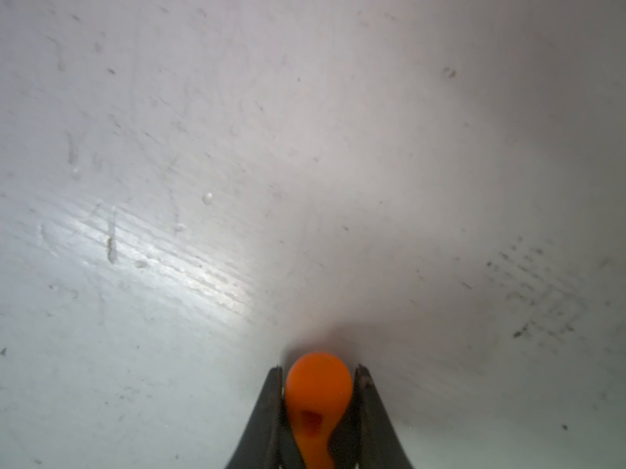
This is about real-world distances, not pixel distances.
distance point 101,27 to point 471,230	12.6 cm
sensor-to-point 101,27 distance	7.5 cm
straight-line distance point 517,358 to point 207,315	11.5 cm
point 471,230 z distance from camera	8.7 cm
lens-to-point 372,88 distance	7.8 cm
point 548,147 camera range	8.2 cm
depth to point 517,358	9.7 cm
